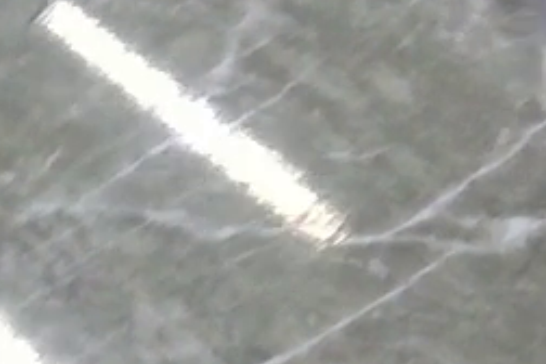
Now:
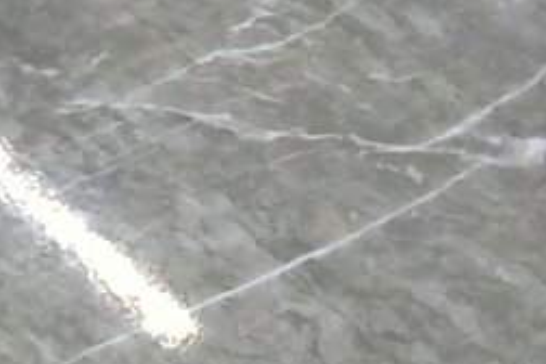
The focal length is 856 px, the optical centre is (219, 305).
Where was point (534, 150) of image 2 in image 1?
[514, 232]
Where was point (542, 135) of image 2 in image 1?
[525, 213]
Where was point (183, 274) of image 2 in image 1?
out of view
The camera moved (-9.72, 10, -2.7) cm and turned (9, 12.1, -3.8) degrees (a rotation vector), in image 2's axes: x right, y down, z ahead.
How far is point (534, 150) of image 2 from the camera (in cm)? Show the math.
Match in image 1: (514, 232)
Lens distortion: small
Without the rotation = (514, 232) rotated by (-9, -12.1, 3.8) degrees = (322, 380)
Disparity in y = 380 - 150 = 230 px
Pixels from centre = 380 - 305 = 75 px
Depth = (focal length * move down - pixels from centre * move ahead) / disparity = (856 * 10 - 75 * (-2.7)) / 230 = (8560 - (-202.5)) / 230 = 8762.5 / 230 = 38.1 cm
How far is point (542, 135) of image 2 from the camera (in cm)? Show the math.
Match in image 1: (525, 213)
Lens distortion: small
Without the rotation = (525, 213) rotated by (-9, -12.1, 3.8) degrees = (333, 363)
Disparity in y = 363 - 135 = 228 px
Pixels from centre = 363 - 305 = 58 px
Depth = (focal length * move down - pixels from centre * move ahead) / disparity = (856 * 10 - 58 * (-2.7)) / 228 = (8560 - (-156.6)) / 228 = 8716.6 / 228 = 38.2 cm
